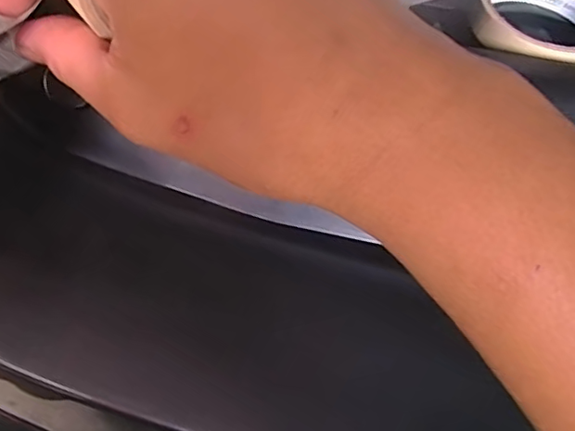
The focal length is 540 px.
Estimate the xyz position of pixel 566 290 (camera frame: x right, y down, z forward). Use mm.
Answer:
(62, 17, 125)

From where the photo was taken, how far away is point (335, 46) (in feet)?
0.411

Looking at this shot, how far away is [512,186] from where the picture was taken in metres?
0.128

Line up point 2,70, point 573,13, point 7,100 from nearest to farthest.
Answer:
1. point 2,70
2. point 7,100
3. point 573,13

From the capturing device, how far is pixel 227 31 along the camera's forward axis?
11.9cm

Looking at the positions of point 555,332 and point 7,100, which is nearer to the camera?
point 555,332

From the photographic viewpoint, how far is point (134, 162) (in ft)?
1.003

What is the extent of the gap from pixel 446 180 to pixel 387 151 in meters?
0.015

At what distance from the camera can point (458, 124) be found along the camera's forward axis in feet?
0.431

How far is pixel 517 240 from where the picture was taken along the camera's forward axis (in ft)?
0.416

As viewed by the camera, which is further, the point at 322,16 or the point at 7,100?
the point at 7,100

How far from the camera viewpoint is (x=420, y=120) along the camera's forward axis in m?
0.130

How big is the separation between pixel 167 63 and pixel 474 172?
77mm

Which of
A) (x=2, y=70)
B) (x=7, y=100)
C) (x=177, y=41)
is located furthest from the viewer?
(x=7, y=100)

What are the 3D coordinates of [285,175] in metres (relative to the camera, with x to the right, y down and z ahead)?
(-0.001, -0.011, 0.141)

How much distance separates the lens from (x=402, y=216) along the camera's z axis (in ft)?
0.442

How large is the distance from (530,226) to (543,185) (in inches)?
0.41

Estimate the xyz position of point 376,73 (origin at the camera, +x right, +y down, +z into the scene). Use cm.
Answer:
(2.1, -3.4, 12.8)

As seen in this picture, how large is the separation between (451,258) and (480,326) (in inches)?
0.82

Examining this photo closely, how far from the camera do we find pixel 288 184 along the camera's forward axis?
0.144 metres

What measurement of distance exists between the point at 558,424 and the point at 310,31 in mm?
114
